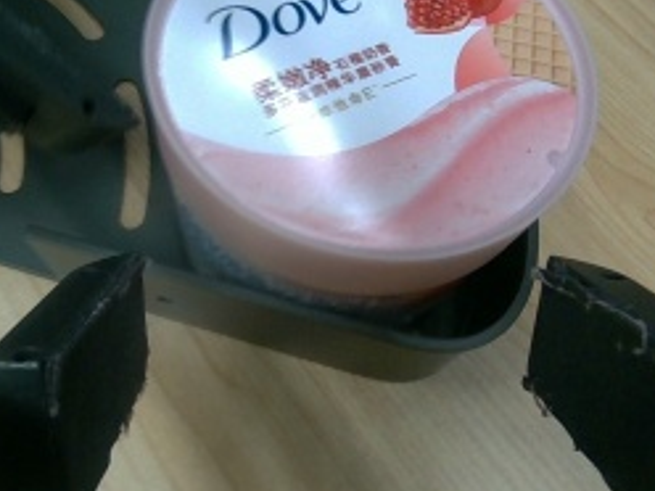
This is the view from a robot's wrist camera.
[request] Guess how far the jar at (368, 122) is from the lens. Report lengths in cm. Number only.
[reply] 11.6
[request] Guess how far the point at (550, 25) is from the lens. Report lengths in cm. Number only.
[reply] 13.5
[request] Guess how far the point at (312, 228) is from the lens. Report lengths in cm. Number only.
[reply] 10.6
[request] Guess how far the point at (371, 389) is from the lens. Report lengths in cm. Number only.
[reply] 16.8
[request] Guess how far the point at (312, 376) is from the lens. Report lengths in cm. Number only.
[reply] 16.7
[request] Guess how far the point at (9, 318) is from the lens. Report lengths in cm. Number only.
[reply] 15.9
